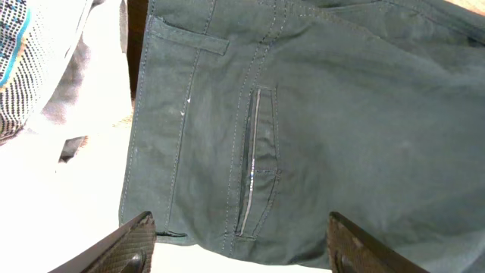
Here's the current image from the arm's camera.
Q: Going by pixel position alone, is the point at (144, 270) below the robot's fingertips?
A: yes
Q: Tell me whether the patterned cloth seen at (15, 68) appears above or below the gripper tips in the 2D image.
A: above
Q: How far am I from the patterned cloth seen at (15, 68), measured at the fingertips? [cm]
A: 13.4 cm
